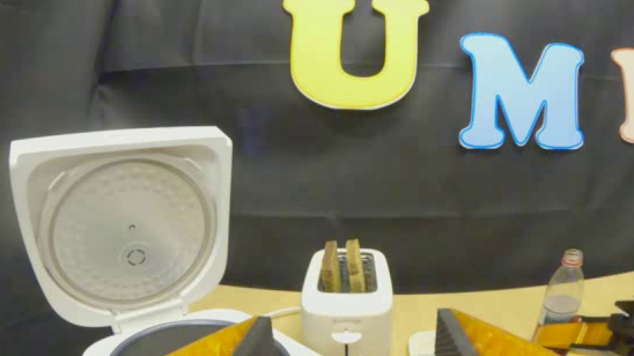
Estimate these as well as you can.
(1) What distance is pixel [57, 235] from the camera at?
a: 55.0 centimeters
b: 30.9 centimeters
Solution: b: 30.9 centimeters
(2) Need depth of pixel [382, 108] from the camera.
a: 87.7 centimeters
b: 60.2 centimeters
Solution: a: 87.7 centimeters
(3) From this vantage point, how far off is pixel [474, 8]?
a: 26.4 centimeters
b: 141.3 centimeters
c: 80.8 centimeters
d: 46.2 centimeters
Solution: c: 80.8 centimeters
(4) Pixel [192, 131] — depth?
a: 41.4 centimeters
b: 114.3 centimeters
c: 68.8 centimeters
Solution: a: 41.4 centimeters
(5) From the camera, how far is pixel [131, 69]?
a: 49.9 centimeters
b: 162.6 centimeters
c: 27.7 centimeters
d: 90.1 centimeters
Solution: d: 90.1 centimeters
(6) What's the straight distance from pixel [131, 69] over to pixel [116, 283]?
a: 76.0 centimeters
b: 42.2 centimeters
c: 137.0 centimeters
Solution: a: 76.0 centimeters
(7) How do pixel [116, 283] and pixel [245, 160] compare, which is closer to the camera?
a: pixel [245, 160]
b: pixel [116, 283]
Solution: b: pixel [116, 283]
